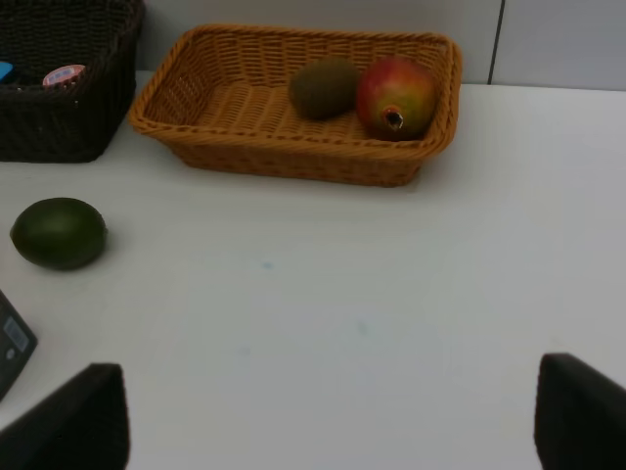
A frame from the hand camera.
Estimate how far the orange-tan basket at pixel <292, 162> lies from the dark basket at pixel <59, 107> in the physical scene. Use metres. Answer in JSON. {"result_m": 0.219}
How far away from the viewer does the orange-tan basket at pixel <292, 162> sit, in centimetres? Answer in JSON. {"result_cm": 54.6}
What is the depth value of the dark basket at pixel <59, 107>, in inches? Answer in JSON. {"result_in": 21.4}
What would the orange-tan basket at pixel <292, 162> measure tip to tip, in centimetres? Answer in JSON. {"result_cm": 29.8}
